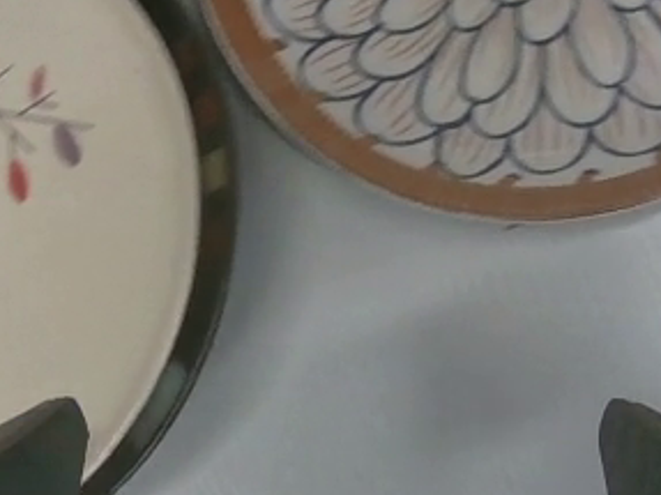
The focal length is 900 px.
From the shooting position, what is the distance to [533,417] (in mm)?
280

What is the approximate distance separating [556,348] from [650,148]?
0.232ft

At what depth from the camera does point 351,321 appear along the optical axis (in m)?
0.30

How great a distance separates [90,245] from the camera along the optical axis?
0.894ft

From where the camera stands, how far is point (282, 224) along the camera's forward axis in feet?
1.01

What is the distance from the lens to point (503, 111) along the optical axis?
26.7 cm

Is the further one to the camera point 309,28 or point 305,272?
point 305,272

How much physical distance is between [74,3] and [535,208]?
15.5cm

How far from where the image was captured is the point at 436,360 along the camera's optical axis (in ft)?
0.95

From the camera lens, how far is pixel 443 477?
0.29 m

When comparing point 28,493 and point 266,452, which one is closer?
point 28,493

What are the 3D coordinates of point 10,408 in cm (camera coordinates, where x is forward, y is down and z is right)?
(27.0, 4.9, -9.7)

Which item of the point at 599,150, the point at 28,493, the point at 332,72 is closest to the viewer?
the point at 28,493

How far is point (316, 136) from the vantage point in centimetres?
26.3

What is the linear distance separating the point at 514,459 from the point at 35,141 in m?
0.18

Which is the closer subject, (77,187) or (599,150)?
(599,150)

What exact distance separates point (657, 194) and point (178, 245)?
13.3cm

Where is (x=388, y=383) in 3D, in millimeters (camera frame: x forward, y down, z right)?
(294, 45, 19)

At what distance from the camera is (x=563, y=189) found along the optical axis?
245 mm

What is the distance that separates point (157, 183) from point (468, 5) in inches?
4.22

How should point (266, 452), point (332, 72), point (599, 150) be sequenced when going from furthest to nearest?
1. point (266, 452)
2. point (332, 72)
3. point (599, 150)

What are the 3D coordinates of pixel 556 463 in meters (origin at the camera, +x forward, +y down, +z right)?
(0.276, 0.068, 0.071)

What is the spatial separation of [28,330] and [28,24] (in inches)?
3.85
